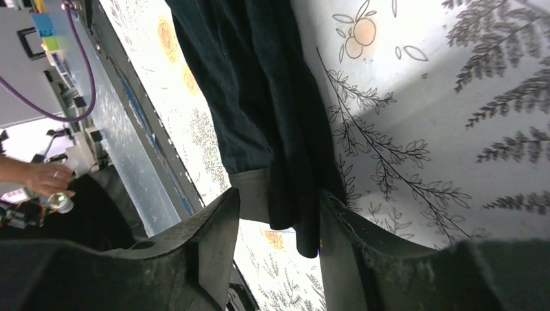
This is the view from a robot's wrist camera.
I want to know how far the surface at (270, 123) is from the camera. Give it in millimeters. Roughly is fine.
137 millimetres
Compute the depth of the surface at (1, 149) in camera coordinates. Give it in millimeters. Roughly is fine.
2262 millimetres
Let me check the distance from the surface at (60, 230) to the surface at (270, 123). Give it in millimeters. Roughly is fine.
871 millimetres
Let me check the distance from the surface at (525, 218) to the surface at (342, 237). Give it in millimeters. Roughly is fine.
63 millimetres
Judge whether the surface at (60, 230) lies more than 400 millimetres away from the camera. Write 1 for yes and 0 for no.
1
